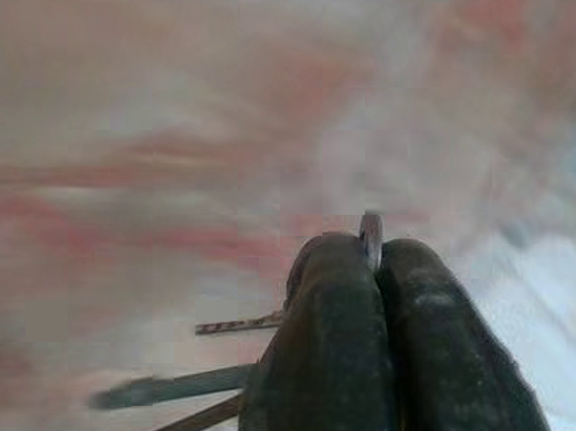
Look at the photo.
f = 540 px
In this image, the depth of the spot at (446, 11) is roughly 0.259m.
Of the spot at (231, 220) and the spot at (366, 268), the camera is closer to the spot at (366, 268).
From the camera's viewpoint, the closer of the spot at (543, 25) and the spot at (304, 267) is the spot at (304, 267).
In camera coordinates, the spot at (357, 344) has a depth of 0.060m.
